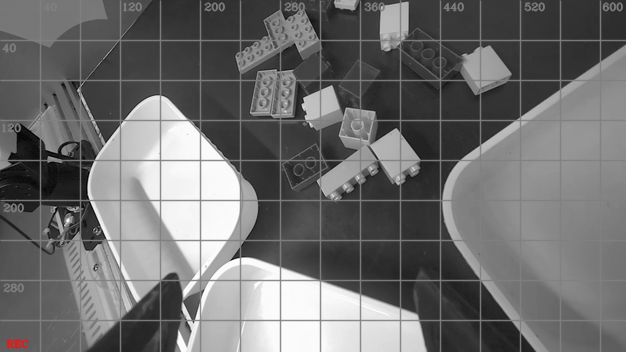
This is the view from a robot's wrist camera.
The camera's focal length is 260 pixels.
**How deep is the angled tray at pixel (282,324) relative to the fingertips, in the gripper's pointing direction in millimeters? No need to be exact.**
96 millimeters

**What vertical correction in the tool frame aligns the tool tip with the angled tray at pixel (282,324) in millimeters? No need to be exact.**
Down 195 millimeters

